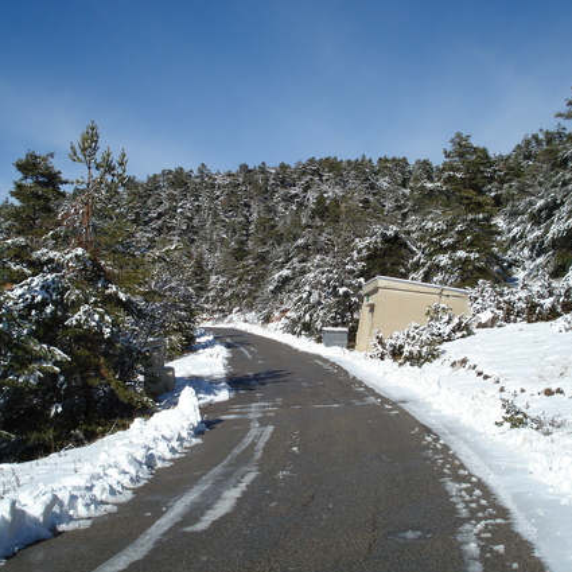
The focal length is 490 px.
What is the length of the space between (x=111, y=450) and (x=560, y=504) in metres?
5.80

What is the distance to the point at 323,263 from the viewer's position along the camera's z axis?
35126 millimetres

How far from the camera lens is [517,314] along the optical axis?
1812 centimetres

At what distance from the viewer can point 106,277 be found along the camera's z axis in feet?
38.8

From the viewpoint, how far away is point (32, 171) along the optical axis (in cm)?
2816

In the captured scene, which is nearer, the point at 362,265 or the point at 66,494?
the point at 66,494

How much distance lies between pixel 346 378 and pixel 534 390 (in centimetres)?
726

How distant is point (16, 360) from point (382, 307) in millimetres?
16540

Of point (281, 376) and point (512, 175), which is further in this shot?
point (512, 175)

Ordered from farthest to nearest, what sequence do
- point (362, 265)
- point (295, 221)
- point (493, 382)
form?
point (295, 221), point (362, 265), point (493, 382)

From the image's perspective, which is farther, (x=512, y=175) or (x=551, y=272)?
(x=512, y=175)

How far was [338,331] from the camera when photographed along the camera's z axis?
2948 cm

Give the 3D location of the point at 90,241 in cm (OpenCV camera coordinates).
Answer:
(-479, -109, 1205)

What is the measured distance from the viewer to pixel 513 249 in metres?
32.7

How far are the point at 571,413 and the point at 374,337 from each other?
15.1 m

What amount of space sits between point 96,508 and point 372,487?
303 centimetres

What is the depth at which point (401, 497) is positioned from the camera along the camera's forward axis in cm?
522

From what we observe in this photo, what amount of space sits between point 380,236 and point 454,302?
12.7 metres

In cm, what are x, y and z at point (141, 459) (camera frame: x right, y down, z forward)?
(-201, 243, 686)

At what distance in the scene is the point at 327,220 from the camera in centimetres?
4475

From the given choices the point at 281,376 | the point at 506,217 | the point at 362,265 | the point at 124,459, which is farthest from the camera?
the point at 506,217

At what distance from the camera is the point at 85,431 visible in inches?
435

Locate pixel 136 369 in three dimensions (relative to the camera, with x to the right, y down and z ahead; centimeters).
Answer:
(-405, 226, 1329)
